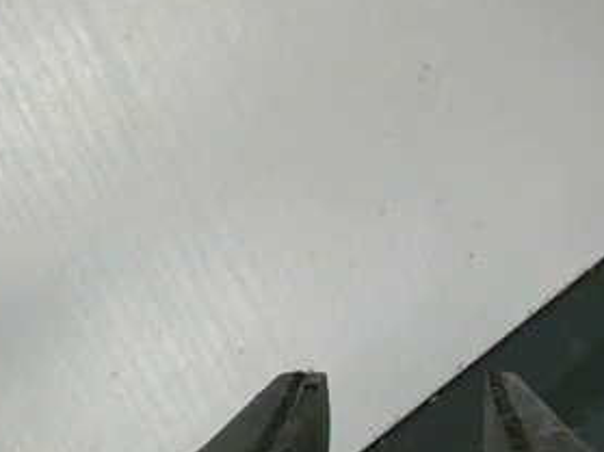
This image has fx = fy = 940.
depth reading for the point at (481, 37): 15.2 inches
the point at (113, 411) depth value: 12.4 inches
the point at (165, 299) depth (from camera): 12.7 inches
range the point at (165, 299) to the point at (451, 241): 4.9 inches
lens-to-point at (451, 241) distance: 15.1 inches
depth reading for the point at (321, 368): 14.0 inches
